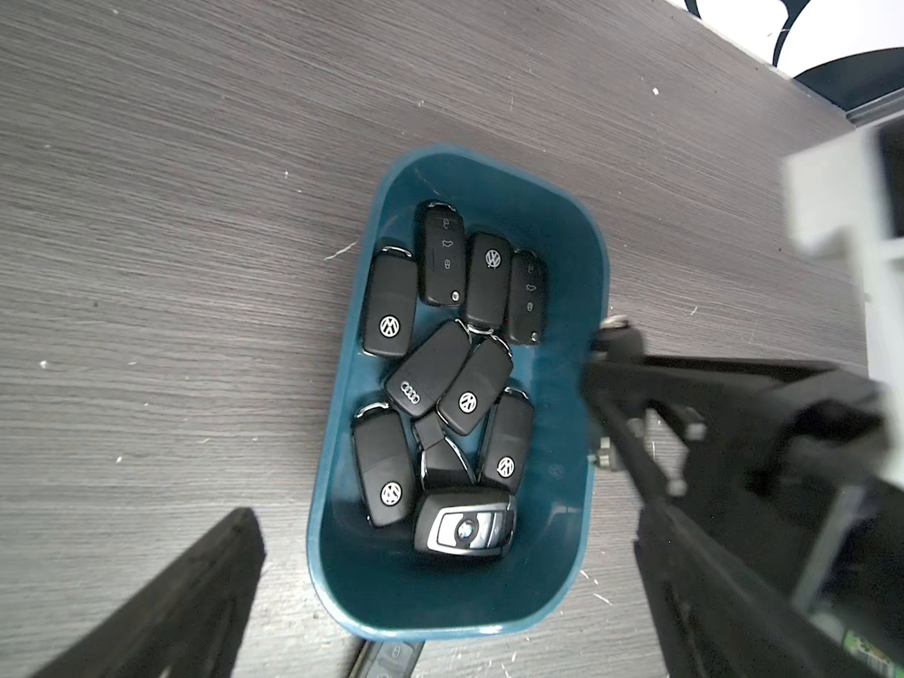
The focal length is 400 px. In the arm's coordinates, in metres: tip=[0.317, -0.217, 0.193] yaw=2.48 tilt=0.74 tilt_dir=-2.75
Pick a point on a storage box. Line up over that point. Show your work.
Storage box: pixel (564, 517)
Going straight down, the gripper lands at: (325, 434)
Offset right in the picture ≈ 0.141 m
Offset up in the picture ≈ -0.049 m
Picture right, in the arm's axes = (cos(yaw), sin(yaw)) = (cos(2.48), sin(2.48)) = (-0.789, 0.614)
Picture up, in the arm's axes = (-sin(yaw), cos(yaw)) = (-0.614, -0.789)
Move = offset right * picture right + offset up * picture up = 0.141 * (-0.789, 0.614) + (-0.049) * (-0.614, -0.789) = (-0.081, 0.125) m
Target = tip + move = (0.317, -0.217) + (-0.081, 0.125) = (0.236, -0.092) m
Length of the move = sqrt((-0.081)^2 + 0.125^2) = 0.149 m
Lined up before moving (within 0.02 m)? 0.149 >= 0.02, so no
